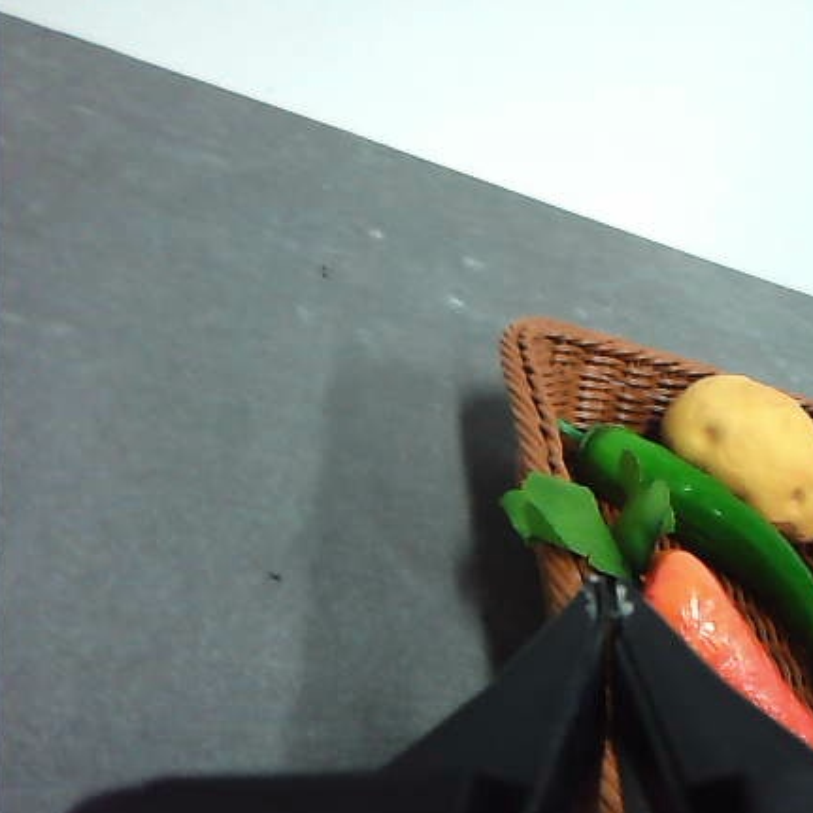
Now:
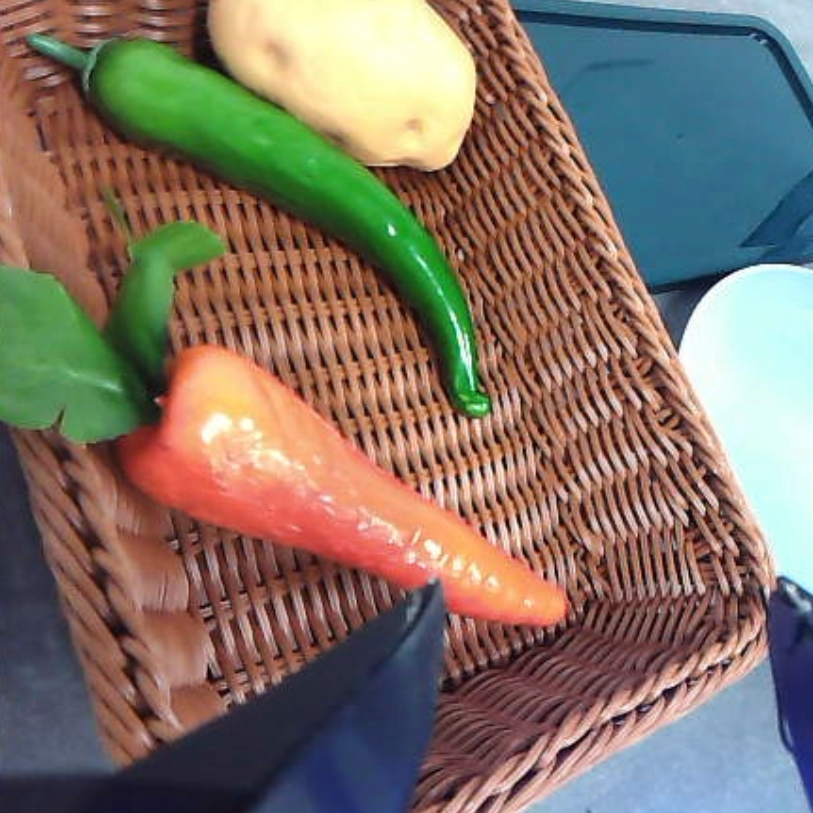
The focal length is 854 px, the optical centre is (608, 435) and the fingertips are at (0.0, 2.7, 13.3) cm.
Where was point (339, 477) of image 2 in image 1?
[764, 680]
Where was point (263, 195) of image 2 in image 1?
[679, 532]
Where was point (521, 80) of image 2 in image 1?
out of view
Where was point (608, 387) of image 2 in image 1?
out of view
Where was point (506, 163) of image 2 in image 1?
out of view
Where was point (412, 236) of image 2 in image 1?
[796, 566]
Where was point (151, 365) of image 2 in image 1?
[640, 557]
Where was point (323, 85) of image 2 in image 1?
[740, 454]
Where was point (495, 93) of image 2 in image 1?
out of view
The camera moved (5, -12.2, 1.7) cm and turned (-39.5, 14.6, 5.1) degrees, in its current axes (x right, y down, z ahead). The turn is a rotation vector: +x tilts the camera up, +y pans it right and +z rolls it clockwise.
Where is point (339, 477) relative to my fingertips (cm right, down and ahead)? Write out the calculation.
In image 1: (764, 680)
Lens distortion: small
Without the rotation = (764, 680) rotated by (39.5, -14.6, -5.1) degrees = (532, 56)
Shift in y = 56 - 477 = -421 px
Pixels from centre = 56 - 435 = -379 px
Depth = (focal length * move down - pixels from centre * move ahead) / shift = (854 * (-12.2) - (-379) * 1.7) / (-421) = (-10418.8 - (-644.3)) / (-421) = -9774.5 / (-421) = 23.2 cm
Right of the camera = (x - centre x) * depth / focal length = (339 - 608) * 23.2 / 854 = -7.3 cm
Down from the camera = (y - centre y) * depth / focal length = (477 - 435) * 23.2 / 854 = 1.1 cm
From the fingertips = (right, down, depth) - fingertips = (-7.3, 1.1, 23.2) - (0.0, 2.7, 13.3) = (-7.3, -1.6, 9.9) cm
Between the fingers? no
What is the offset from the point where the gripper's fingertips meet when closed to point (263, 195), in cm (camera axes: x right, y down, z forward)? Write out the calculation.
In image 1: (679, 532)
Lens distortion: small
Without the rotation = (679, 532) rotated by (39.5, -14.6, -5.1) degrees = (422, -123)
Shift in y = -123 - 195 = -318 px
Pixels from centre = -123 - 435 = -558 px
Depth = (focal length * move down - pixels from centre * move ahead) / shift = (854 * (-12.2) - (-558) * 1.7) / (-318) = (-10418.8 - (-948.6)) / (-318) = -9470.2 / (-318) = 29.8 cm
Right of the camera = (x - centre x) * depth / focal length = (263 - 608) * 29.8 / 854 = -12.0 cm
Down from the camera = (y - centre y) * depth / focal length = (195 - 435) * 29.8 / 854 = -8.4 cm
From the fingertips = (right, down, depth) - fingertips = (-12.0, -8.4, 29.8) - (0.0, 2.7, 13.3) = (-12.0, -11.1, 16.5) cm
Between the fingers? no
